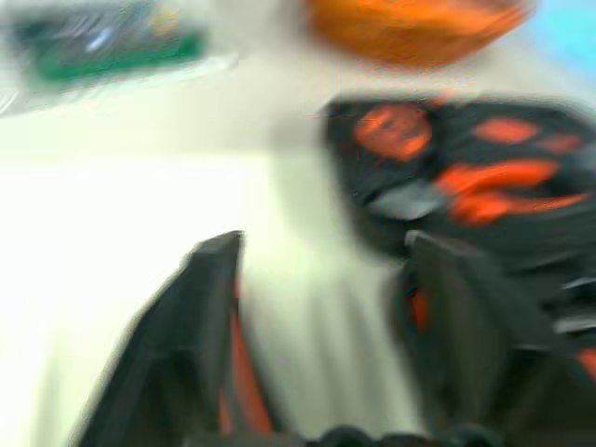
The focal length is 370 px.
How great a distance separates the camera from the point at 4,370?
14.0cm

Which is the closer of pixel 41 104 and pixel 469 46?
pixel 41 104

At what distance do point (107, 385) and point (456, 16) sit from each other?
1.220 ft

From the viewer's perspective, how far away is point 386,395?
0.496 feet

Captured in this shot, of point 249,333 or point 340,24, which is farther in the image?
point 340,24

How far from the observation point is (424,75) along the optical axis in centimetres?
38.2

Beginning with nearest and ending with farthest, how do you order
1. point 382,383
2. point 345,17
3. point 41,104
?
point 382,383
point 41,104
point 345,17

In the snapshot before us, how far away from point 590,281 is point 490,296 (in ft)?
0.559

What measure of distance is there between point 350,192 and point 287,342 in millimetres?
92

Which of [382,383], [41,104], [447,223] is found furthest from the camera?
[41,104]

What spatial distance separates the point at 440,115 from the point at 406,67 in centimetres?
12.9

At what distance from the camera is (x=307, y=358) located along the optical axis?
0.523ft

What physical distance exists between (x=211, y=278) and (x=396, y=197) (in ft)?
0.507

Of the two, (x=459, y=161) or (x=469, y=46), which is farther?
(x=469, y=46)

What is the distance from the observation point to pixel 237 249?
0.096m

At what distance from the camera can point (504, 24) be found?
341 mm

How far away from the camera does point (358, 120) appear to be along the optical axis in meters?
0.251

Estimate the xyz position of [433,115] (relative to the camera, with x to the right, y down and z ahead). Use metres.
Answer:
(0.100, -0.082, 0.270)

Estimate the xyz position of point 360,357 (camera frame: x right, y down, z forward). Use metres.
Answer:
(0.028, 0.059, 0.162)

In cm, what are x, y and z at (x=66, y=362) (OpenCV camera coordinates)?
(-9.2, 5.5, 14.4)

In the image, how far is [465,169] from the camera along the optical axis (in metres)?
0.232

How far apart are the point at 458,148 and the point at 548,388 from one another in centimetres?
20.9

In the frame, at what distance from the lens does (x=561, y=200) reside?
228 millimetres
